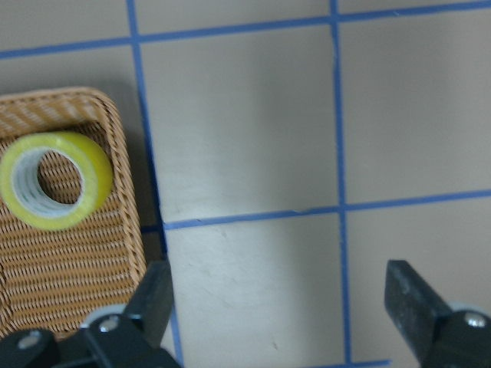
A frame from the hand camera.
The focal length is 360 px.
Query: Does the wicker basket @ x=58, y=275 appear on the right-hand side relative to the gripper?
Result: Nope.
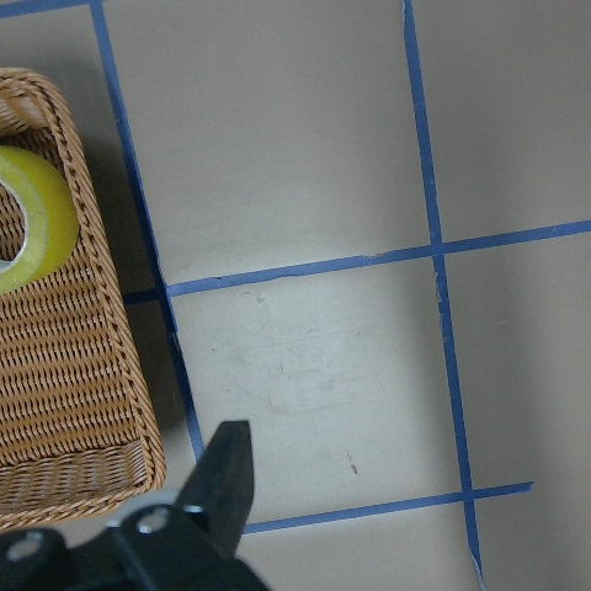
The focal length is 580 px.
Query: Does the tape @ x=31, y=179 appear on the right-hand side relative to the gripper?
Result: Nope.
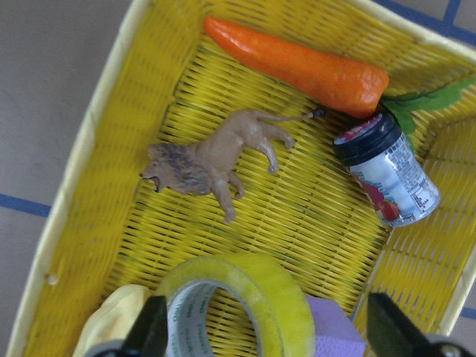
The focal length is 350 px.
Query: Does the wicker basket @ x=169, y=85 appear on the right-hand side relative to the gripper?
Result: Nope.
